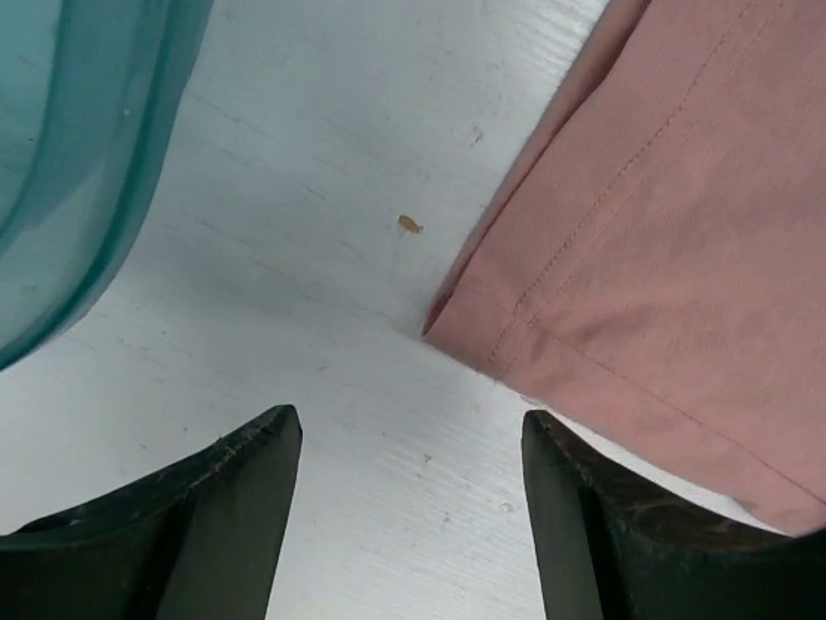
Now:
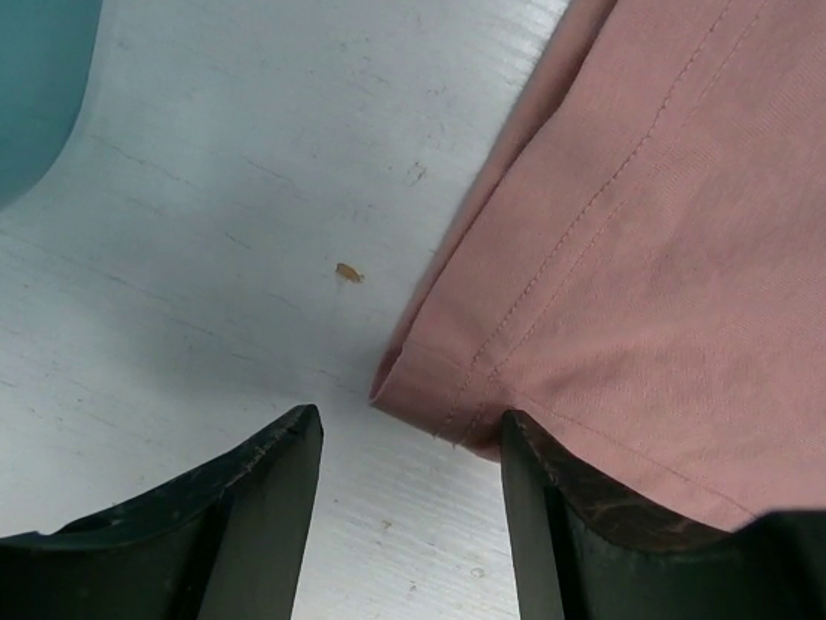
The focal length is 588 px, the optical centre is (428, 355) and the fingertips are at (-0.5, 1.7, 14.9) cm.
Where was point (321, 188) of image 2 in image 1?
[390, 148]
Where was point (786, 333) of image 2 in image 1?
[797, 291]
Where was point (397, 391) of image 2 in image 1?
[447, 330]
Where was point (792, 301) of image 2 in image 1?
[803, 262]
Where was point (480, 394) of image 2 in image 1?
[521, 337]
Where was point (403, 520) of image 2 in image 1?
[442, 455]
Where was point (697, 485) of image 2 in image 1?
[709, 429]
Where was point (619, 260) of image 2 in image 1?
[649, 219]
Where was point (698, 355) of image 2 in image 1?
[716, 308]
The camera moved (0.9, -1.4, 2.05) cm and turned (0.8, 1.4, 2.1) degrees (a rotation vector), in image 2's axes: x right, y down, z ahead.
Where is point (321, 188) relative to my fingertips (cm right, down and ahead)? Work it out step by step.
Same point in image 1: (390, 148)
Lens distortion: small
Without the rotation = (390, 148) rotated by (-0.8, -1.4, -2.1) degrees = (368, 159)
Disparity in x = 368 - 321 = 47 px
Pixels from centre = 368 - 428 = -60 px
Depth = (focal length * move right - pixels from centre * move ahead) / disparity = (588 * 0.9 - (-60) * 2.05) / 47 = (529.2 - (-123)) / 47 = 652.2 / 47 = 13.9 cm
Right of the camera = (x - centre x) * depth / focal length = (321 - 428) * 13.9 / 588 = -2.5 cm
Down from the camera = (y - centre y) * depth / focal length = (188 - 355) * 13.9 / 588 = -3.9 cm
From the fingertips = (right, down, depth) - fingertips = (-2.5, -3.9, 13.9) - (-0.5, 1.7, 14.9) = (-2.0, -5.6, -1.0) cm
Between the fingers? no
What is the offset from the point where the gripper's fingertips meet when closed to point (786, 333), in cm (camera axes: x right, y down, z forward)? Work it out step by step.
Same point in image 1: (797, 291)
Lens distortion: small
Without the rotation = (797, 291) rotated by (-0.8, -1.4, -2.1) degrees = (774, 287)
Disparity in y = 287 - 333 = -46 px
Pixels from centre = 287 - 355 = -68 px
Depth = (focal length * move down - pixels from centre * move ahead) / disparity = (588 * (-1.4) - (-68) * 2.05) / (-46) = (-823.2 - (-139.4)) / (-46) = -683.8 / (-46) = 14.9 cm
Right of the camera = (x - centre x) * depth / focal length = (786 - 428) * 14.9 / 588 = 9.1 cm
Down from the camera = (y - centre y) * depth / focal length = (333 - 355) * 14.9 / 588 = -0.6 cm
From the fingertips = (right, down, depth) - fingertips = (9.1, -0.6, 14.9) - (-0.5, 1.7, 14.9) = (9.6, -2.3, 0.0) cm
Between the fingers? no
